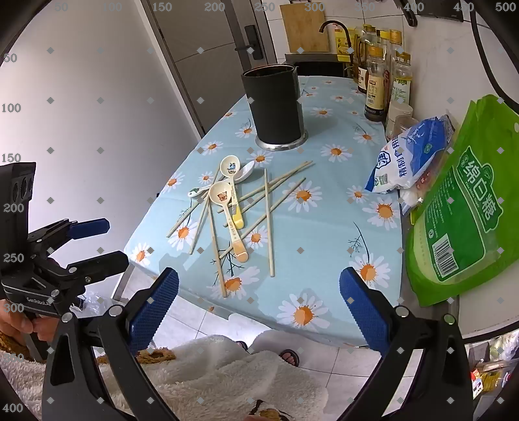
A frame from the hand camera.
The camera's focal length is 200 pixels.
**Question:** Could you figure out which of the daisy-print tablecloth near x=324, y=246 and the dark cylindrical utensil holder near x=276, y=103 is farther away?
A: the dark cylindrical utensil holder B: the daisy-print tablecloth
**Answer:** A

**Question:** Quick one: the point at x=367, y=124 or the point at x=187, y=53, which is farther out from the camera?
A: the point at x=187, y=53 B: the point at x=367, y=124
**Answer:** A

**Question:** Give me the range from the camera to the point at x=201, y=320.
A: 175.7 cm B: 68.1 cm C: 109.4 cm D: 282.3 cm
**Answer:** C

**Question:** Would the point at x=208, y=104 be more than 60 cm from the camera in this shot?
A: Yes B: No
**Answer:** A

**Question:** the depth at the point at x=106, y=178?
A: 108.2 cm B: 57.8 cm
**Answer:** A

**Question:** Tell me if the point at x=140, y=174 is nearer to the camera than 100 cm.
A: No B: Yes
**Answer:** A

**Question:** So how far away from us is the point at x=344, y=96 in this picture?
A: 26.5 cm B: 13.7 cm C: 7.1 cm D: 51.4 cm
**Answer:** D

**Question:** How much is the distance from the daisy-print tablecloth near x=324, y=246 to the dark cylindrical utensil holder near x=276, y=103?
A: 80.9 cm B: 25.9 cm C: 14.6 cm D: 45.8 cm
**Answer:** B

